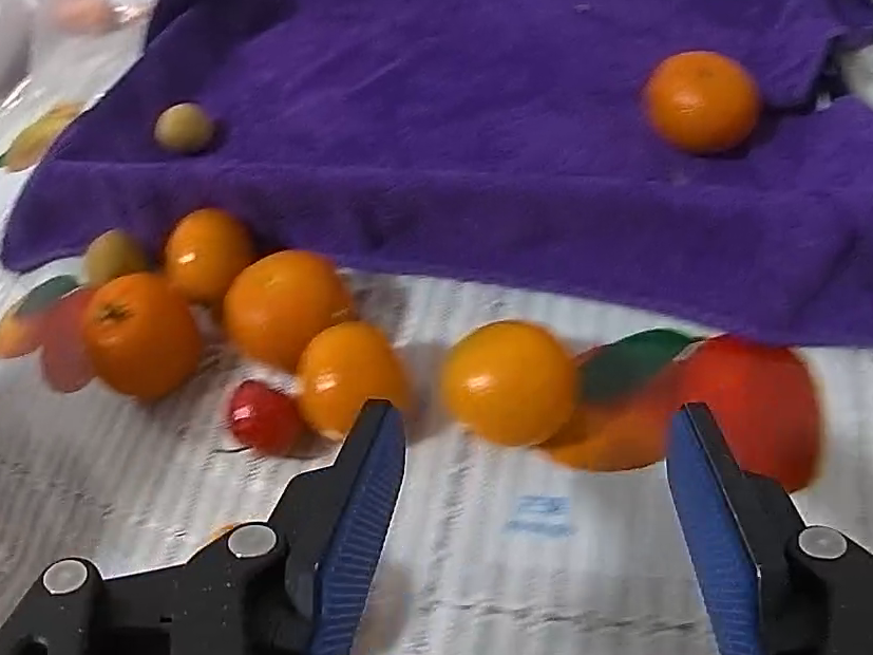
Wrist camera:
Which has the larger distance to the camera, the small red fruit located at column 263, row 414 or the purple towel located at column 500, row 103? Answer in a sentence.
Seen from the camera, of the small red fruit located at column 263, row 414 and the purple towel located at column 500, row 103 the further one is the purple towel.
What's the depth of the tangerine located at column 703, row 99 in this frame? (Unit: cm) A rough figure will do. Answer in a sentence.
From where the picture was taken, the tangerine located at column 703, row 99 is about 22 centimeters away.
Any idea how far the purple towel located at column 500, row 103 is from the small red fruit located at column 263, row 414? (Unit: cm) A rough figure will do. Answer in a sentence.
The straight-line distance between the purple towel located at column 500, row 103 and the small red fruit located at column 263, row 414 is 16 centimeters.
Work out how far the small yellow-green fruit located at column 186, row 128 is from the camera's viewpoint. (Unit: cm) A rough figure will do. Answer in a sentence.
In this image, the depth of the small yellow-green fruit located at column 186, row 128 is roughly 26 centimeters.
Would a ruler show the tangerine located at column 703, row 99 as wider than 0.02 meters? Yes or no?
yes
